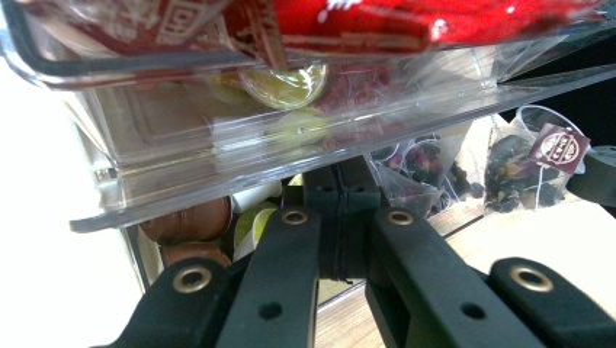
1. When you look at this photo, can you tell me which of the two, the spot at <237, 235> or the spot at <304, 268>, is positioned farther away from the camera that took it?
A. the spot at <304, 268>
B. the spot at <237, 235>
B
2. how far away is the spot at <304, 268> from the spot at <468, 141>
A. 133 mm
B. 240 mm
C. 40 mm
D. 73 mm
B
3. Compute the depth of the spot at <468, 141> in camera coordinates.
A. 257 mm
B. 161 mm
A
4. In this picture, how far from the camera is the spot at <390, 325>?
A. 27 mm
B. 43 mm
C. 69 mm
C
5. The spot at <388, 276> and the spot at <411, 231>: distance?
12 mm
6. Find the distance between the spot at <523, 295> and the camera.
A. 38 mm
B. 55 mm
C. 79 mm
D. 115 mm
B
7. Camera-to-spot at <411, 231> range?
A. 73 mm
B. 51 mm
A
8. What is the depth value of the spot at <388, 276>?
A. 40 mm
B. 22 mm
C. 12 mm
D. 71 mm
D
